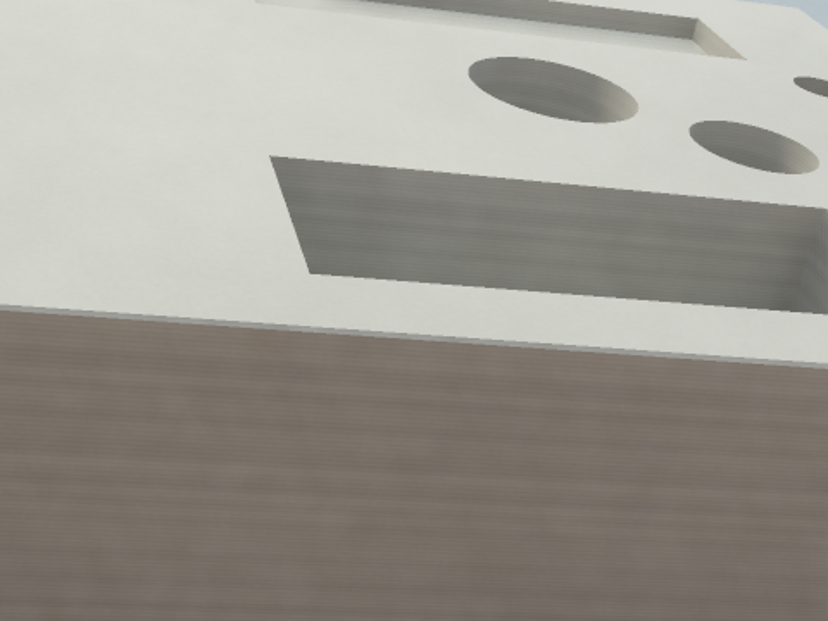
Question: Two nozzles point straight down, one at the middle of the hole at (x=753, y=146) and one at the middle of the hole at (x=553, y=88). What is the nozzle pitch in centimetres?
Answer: 4

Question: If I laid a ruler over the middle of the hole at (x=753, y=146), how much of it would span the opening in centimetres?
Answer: 2

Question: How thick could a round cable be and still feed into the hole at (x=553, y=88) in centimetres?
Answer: 3

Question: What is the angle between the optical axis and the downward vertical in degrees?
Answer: 63

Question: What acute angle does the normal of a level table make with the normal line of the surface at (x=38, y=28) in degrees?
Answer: 0

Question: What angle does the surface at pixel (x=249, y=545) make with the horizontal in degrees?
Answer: 90

